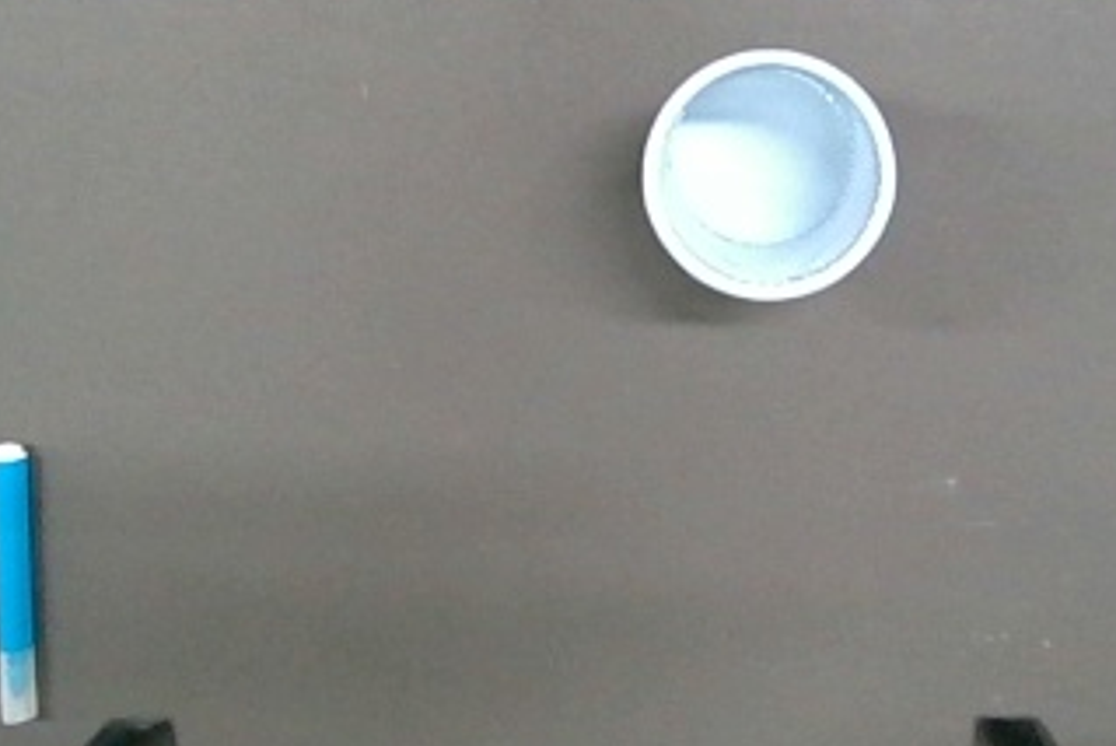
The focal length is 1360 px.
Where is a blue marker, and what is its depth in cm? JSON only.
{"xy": [12, 460], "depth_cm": 61.5}
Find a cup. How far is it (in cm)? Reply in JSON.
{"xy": [764, 152], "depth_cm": 57.5}
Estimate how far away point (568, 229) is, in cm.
59.4
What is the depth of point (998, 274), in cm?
58.5
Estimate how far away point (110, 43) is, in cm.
59.6
